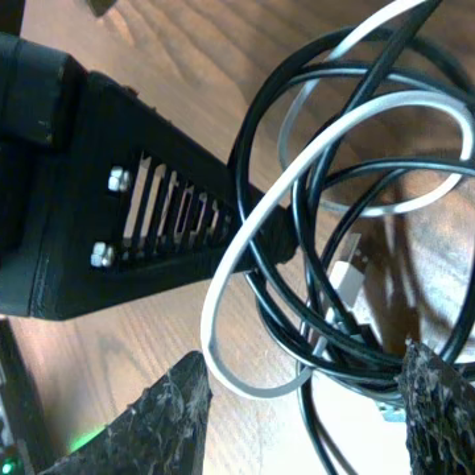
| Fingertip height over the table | 7.4cm |
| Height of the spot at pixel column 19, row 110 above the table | 11.9cm |
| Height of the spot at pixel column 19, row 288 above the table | 11.3cm |
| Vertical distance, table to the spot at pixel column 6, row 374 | 1.8cm |
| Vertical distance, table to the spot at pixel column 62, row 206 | 10.6cm |
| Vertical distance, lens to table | 14.3cm |
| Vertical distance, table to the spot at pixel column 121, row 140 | 9.4cm |
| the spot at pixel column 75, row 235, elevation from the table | 10.2cm |
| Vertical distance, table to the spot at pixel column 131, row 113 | 9.2cm |
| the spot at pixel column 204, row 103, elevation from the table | 0.0cm |
